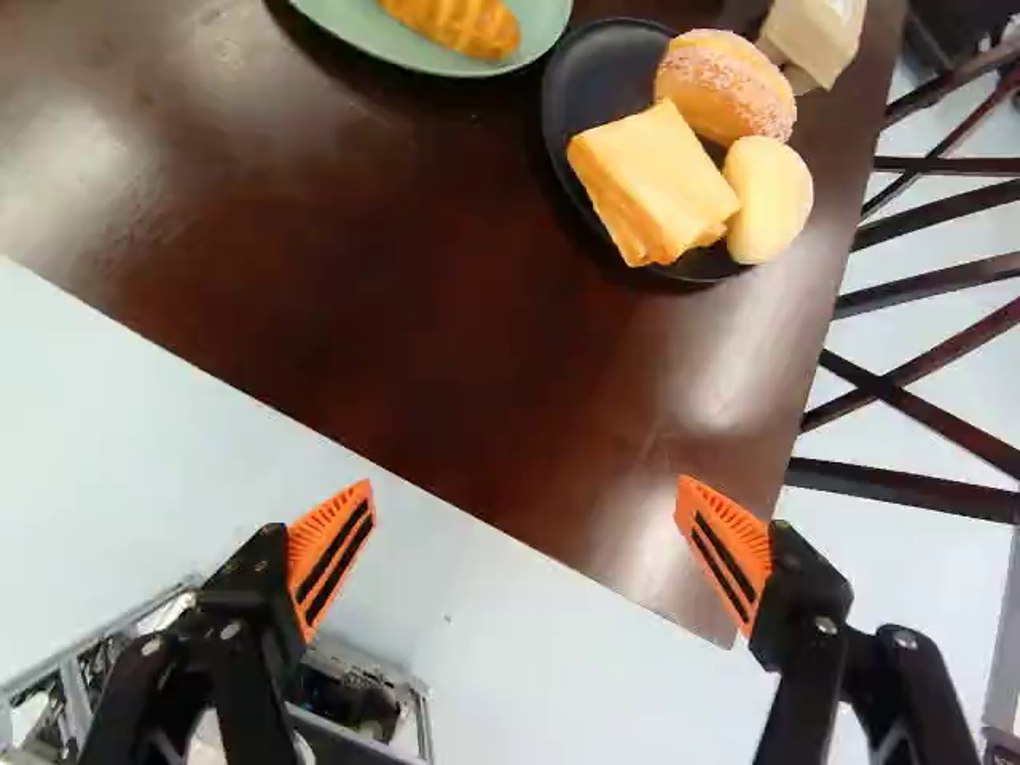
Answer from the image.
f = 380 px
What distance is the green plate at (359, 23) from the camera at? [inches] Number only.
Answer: 10.3
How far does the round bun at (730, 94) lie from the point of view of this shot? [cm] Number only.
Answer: 31.7
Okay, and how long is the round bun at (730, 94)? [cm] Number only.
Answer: 12.8
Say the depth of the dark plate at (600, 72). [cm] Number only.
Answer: 33.0
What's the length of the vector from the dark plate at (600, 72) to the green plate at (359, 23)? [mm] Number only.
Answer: 196
